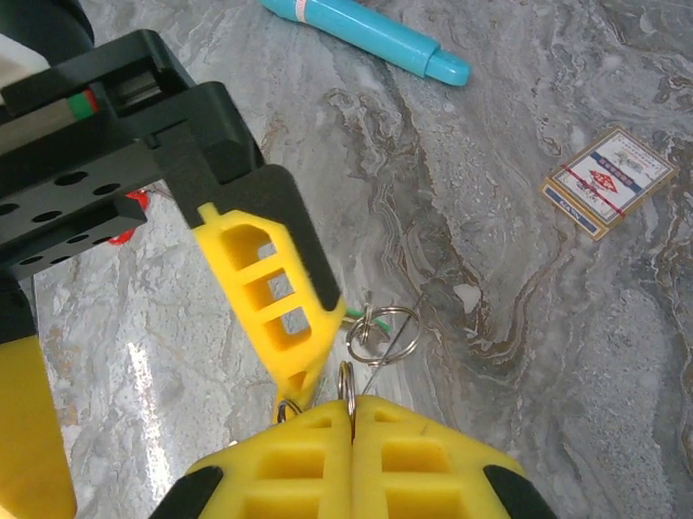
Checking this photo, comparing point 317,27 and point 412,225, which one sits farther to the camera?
point 317,27

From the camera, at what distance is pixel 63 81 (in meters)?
0.088

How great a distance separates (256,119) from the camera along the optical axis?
0.374 m

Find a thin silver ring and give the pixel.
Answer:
[350, 381]

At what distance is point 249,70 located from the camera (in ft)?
1.312

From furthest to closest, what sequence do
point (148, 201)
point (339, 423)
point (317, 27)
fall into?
point (317, 27) → point (148, 201) → point (339, 423)

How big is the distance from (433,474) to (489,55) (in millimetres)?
431

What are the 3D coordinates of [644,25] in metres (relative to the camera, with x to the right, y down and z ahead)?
(0.298, -0.236, 0.421)

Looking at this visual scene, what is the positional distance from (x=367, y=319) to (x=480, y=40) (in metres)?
0.309

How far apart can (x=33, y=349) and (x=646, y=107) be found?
18.59 inches

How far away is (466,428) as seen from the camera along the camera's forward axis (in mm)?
264

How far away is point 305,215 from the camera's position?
9.7cm

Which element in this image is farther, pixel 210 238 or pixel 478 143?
pixel 478 143

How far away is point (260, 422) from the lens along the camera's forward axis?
0.267 metres

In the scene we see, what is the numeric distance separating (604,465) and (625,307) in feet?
0.355

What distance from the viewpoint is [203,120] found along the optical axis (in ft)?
0.293

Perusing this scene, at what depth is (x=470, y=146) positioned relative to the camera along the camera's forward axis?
14.10 inches

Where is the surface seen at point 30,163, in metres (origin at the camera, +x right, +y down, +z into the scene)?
(-0.066, -0.020, 0.087)
